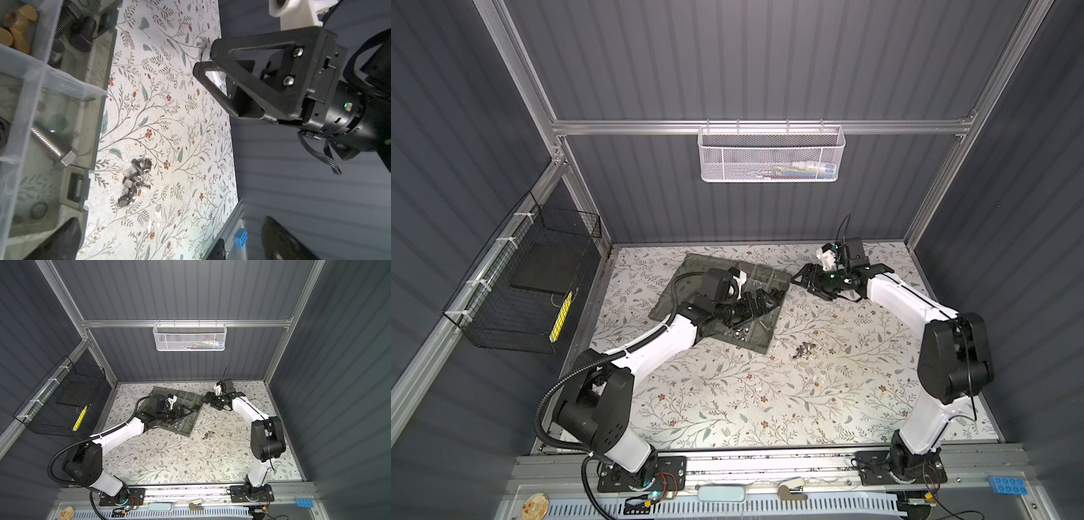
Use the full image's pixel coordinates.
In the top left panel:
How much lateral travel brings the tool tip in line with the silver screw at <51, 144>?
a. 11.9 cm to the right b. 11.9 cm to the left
b
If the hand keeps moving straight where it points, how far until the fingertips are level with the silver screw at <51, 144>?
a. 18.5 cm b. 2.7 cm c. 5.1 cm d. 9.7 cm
d
